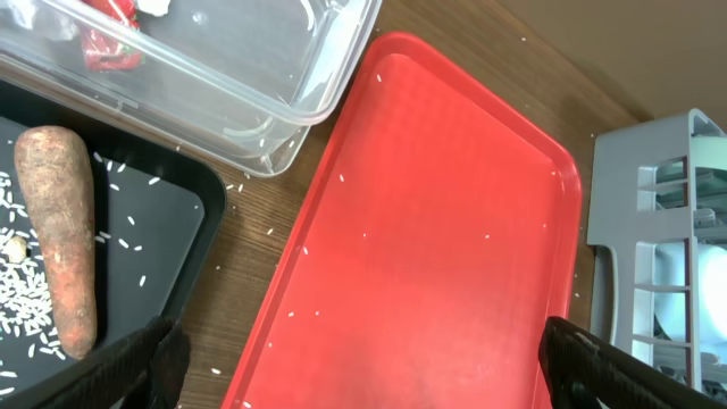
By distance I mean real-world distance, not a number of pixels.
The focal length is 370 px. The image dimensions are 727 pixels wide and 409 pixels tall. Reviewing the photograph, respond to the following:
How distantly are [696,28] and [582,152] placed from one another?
17.5 centimetres

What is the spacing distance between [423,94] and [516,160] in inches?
5.21

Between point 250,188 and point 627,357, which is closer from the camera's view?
point 627,357

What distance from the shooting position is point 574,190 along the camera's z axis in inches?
16.86

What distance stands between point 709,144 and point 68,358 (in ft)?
1.981

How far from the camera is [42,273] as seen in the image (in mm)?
209

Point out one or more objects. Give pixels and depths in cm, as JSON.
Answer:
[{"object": "black tray", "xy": [170, 216], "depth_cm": 24.3}, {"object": "brown stick", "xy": [63, 245], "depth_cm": 20.1}]

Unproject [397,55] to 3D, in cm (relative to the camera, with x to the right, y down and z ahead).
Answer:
(3.2, -14.6, 35.6)

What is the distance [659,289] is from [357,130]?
33.9 centimetres

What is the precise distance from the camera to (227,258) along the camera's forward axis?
25.8 centimetres

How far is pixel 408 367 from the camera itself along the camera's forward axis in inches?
11.90

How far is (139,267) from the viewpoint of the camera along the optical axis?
0.230 meters

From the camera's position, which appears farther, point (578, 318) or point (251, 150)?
point (578, 318)

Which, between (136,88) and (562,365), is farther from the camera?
(136,88)

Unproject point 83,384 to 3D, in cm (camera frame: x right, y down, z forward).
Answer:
(-4.8, 3.0, 6.2)

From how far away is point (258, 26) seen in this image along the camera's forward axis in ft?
0.973

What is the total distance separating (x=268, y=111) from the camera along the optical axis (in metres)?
0.182

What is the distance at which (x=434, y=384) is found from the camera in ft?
1.018
